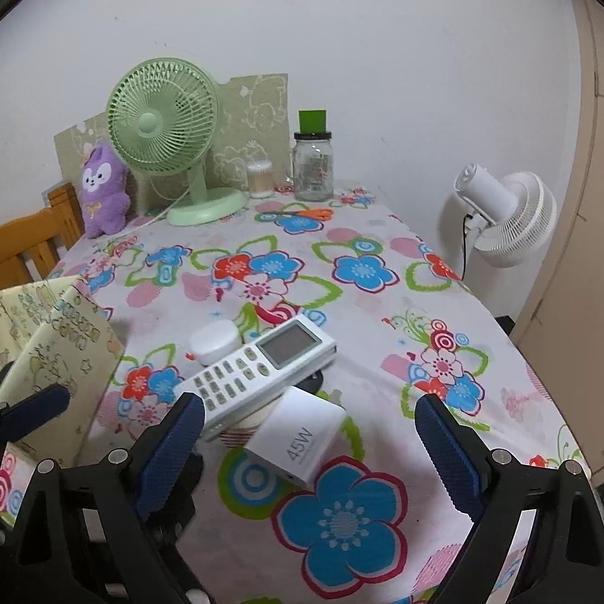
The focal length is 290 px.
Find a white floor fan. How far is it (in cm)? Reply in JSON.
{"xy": [509, 212], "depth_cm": 54.2}
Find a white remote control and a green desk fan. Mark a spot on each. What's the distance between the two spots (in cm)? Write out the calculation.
White remote control: at (260, 372), depth ≈ 19.3 cm
Green desk fan: at (172, 135), depth ≈ 33.7 cm
Gap in the image plane ≈ 36.4 cm
Depth gap = 33.7 - 19.3 = 14.4 cm
Total distance = √(gap in the image plane² + depth gap²) = √(36.4² + 14.4²) = 39.1 cm
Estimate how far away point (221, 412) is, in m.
0.173
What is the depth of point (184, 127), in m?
0.335
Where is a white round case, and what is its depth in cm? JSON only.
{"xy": [215, 343], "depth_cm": 22.4}
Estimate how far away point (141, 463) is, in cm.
6.6
